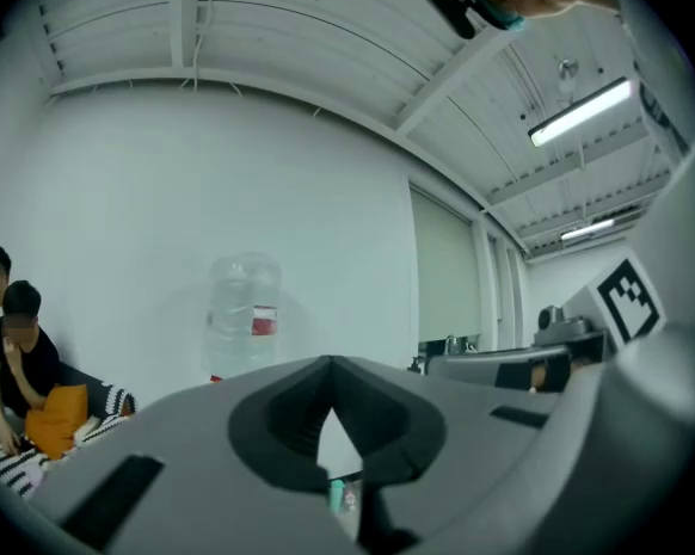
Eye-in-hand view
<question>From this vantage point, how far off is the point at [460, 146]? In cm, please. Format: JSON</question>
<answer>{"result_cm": 155.3}</answer>
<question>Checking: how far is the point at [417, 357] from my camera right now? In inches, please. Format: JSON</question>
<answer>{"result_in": 43.5}</answer>
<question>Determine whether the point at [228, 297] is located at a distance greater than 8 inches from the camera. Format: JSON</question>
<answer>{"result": true}</answer>
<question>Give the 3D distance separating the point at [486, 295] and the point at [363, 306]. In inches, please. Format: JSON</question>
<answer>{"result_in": 83.1}</answer>
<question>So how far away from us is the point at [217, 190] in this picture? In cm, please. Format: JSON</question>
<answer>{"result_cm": 76.2}</answer>
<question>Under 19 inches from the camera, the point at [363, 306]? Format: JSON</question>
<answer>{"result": false}</answer>
